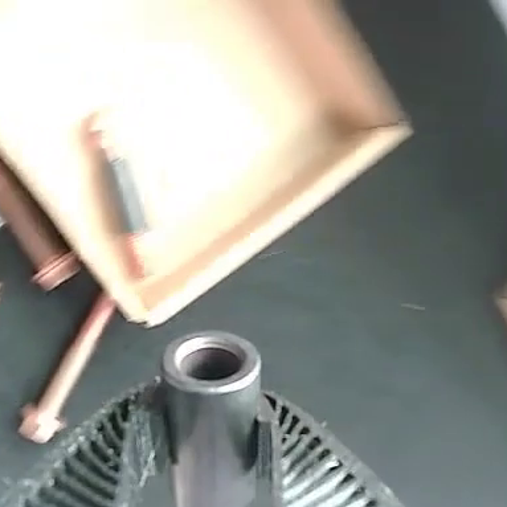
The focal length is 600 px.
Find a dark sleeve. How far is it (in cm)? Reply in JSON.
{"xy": [207, 425], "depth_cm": 11.4}
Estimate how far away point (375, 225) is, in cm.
34.5
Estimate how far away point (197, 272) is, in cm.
27.8
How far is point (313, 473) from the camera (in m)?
0.103
